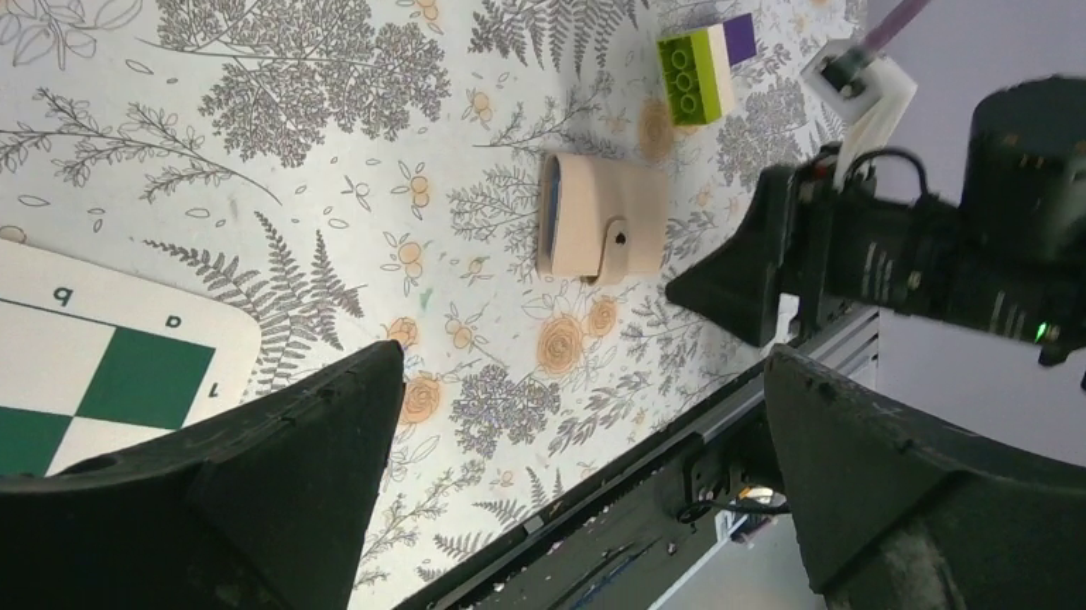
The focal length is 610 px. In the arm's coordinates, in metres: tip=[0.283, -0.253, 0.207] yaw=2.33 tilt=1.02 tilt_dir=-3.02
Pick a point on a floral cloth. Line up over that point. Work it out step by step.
Floral cloth: at (285, 100)
Going straight down, the gripper lands at: (296, 282)
Error right in the image ≈ -0.002 m
Error up in the image ≈ 0.083 m
Image right, in the arm's axes = (cos(yaw), sin(yaw)) = (cos(2.33), sin(2.33)) = (-0.688, 0.725)
Image up, in the arm's axes = (-sin(yaw), cos(yaw)) = (-0.725, -0.688)
Move = error right × image right + error up × image up = -0.002 × (-0.688, 0.725) + 0.083 × (-0.725, -0.688) = (-0.059, -0.059) m
Goal = tip + move = (0.283, -0.253) + (-0.059, -0.059) = (0.224, -0.312) m
Length of the move = √((-0.059)² + (-0.059)²) = 0.083 m
Lined up to begin with (within 0.02 m)? 0.083 ≥ 0.02, so no
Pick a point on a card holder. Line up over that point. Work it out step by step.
Card holder: at (602, 211)
Going straight down, the gripper lands at: (296, 282)
Error right in the image ≈ 0.183 m
Error up in the image ≈ 0.033 m
Image right, in the arm's axes = (cos(yaw), sin(yaw)) = (cos(2.33), sin(2.33)) = (-0.688, 0.725)
Image up, in the arm's axes = (-sin(yaw), cos(yaw)) = (-0.725, -0.688)
Move = error right × image right + error up × image up = 0.183 × (-0.688, 0.725) + 0.033 × (-0.725, -0.688) = (-0.150, 0.110) m
Goal = tip + move = (0.283, -0.253) + (-0.150, 0.110) = (0.133, -0.143) m
Length of the move = √((-0.150)² + 0.110²) = 0.186 m
Lined up to begin with (within 0.02 m)? 0.186 ≥ 0.02, so no
